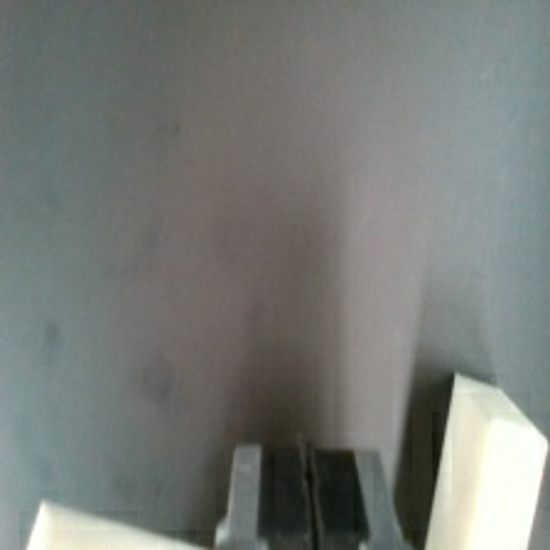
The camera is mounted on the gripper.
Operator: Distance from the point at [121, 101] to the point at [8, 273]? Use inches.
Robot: roughly 2.4 inches
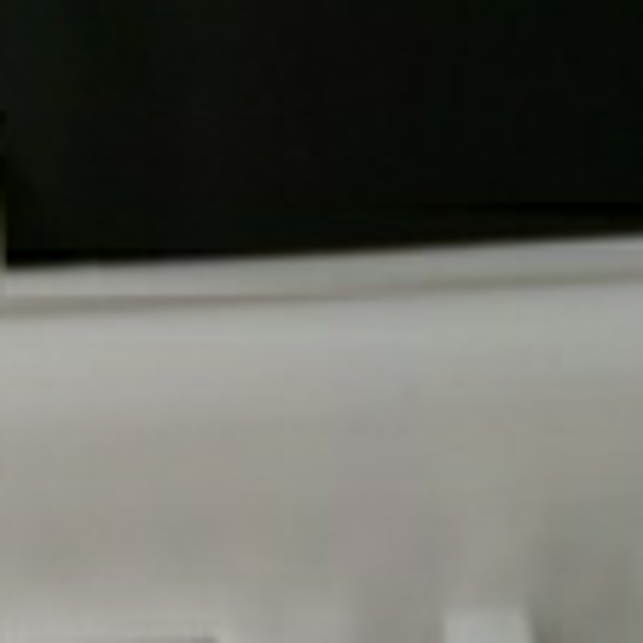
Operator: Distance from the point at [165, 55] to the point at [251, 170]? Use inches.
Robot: roughly 0.6 inches
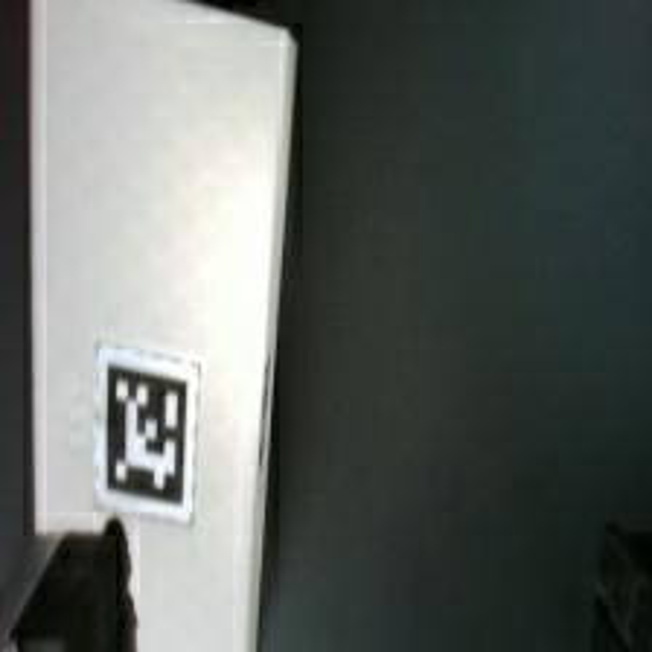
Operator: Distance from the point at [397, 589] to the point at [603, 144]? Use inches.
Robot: roughly 4.1 inches
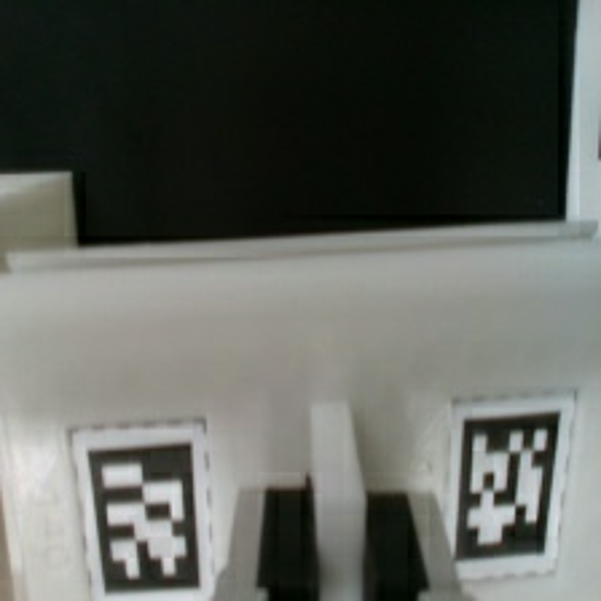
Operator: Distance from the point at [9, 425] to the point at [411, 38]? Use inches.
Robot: roughly 5.0 inches
